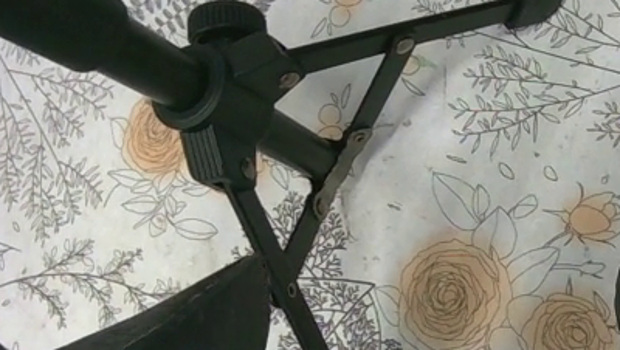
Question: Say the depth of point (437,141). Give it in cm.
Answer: I'd say 24.1 cm.

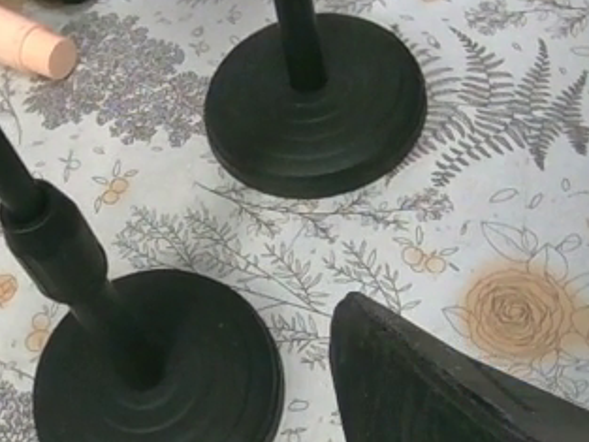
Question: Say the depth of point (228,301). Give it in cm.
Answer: I'd say 35.4 cm.

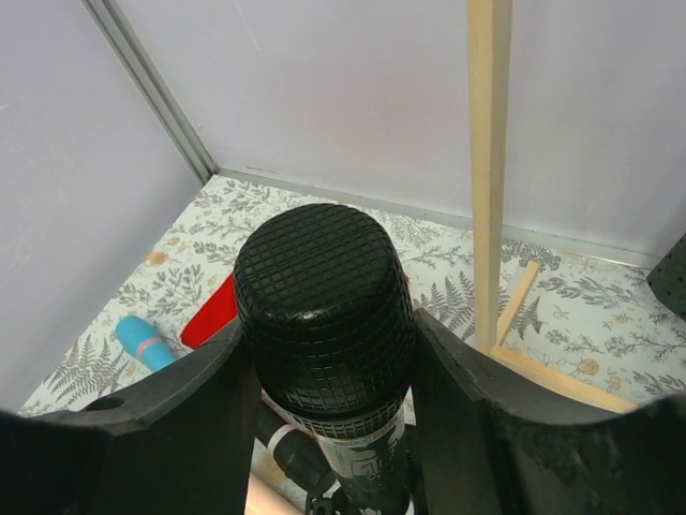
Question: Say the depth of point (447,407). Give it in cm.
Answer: I'd say 9.1 cm.

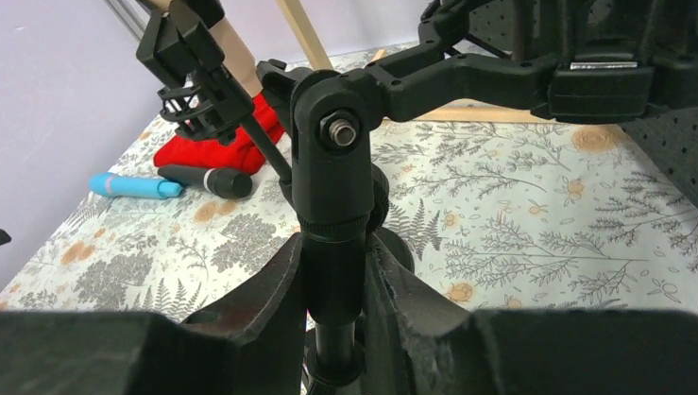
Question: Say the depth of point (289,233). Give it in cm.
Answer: I'd say 49.4 cm.

